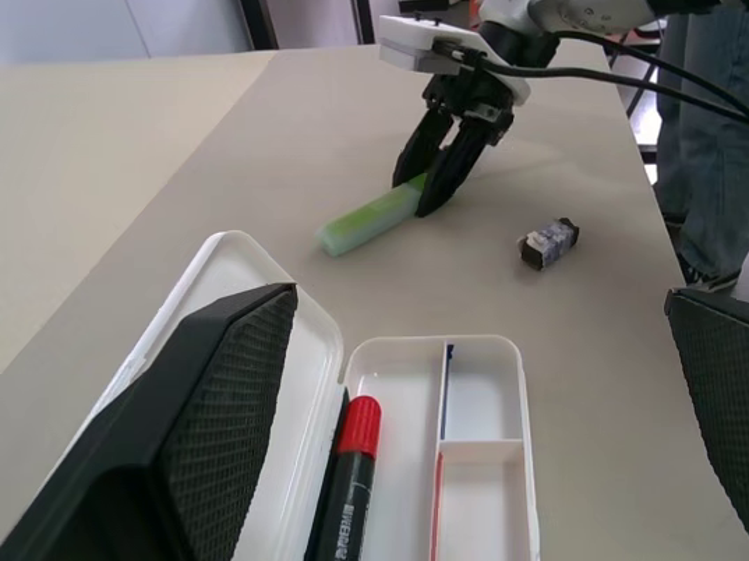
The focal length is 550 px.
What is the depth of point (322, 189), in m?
0.432
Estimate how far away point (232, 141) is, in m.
0.521
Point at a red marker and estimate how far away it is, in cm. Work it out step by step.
Position in the image: (345, 491)
Edges: (330, 495), (369, 503)
Size in pixels = sqrt((369 - 330)^2 + (503 - 495)^2) = 40 px
Actual size: about 1.6 cm
Depth = focal length * actual size / size in pixels = 550 * 1.6 / 40 = 22.0 cm
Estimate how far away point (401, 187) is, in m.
0.387
